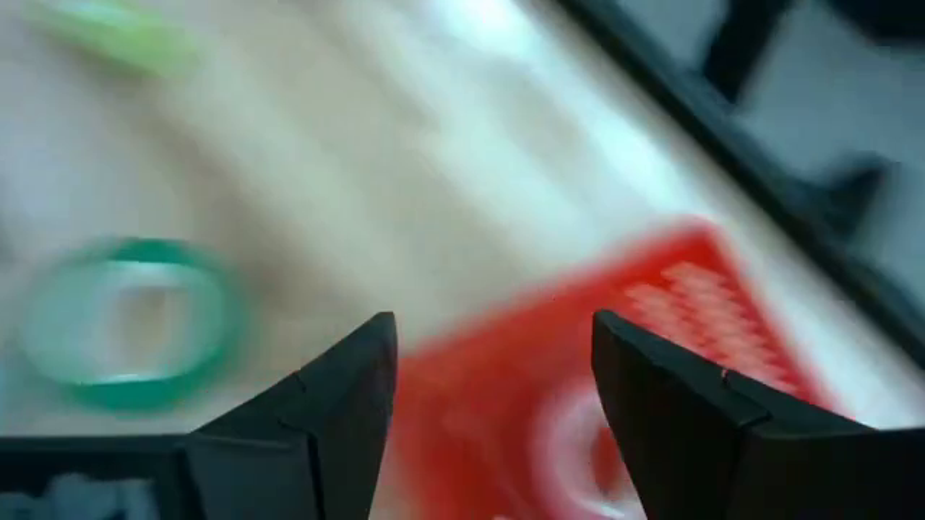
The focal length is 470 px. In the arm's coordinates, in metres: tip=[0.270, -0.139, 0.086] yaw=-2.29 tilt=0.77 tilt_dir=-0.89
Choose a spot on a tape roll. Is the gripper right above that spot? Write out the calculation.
Tape roll: pixel (133, 325)
Where the gripper would land: (447, 390)
Offset right in the picture ≈ -0.123 m
Offset up in the picture ≈ 0.020 m
Picture right, in the arm's axes = (cos(yaw), sin(yaw)) = (cos(-2.29), sin(-2.29)) = (-0.659, -0.752)
Picture up, in the arm's axes = (-sin(yaw), cos(yaw)) = (0.752, -0.659)
Move = offset right × picture right + offset up × picture up = -0.123 × (-0.659, -0.752) + 0.020 × (0.752, -0.659) = (0.096, 0.079) m
New position = tip + move = (0.270, -0.139) + (0.096, 0.079) = (0.366, -0.060) m
Distance to move = √(0.096² + 0.079²) = 0.124 m
Lined up (within 0.02 m)? 0.124 ≥ 0.02, so no
